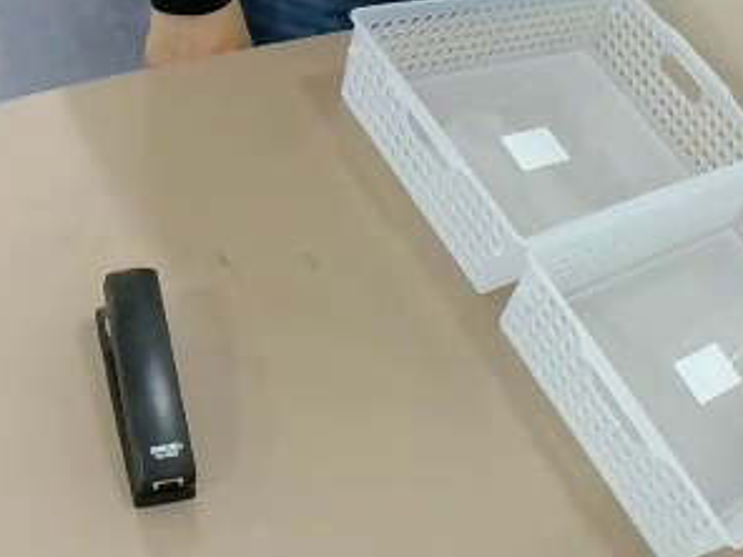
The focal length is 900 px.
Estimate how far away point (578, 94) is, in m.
0.743
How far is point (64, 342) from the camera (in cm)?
46.3
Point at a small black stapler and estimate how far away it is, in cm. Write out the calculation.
Location: (136, 347)
Endpoints: (121, 273), (166, 499)
Span in pixels = √((166 - 121)² + (499 - 273)²) = 230 px
Actual span ≈ 11.7 cm
Distance = focal length · actual span / span in pixels = 900 · 11.7 / 230 = 45.8 cm
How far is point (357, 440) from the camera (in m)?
0.505
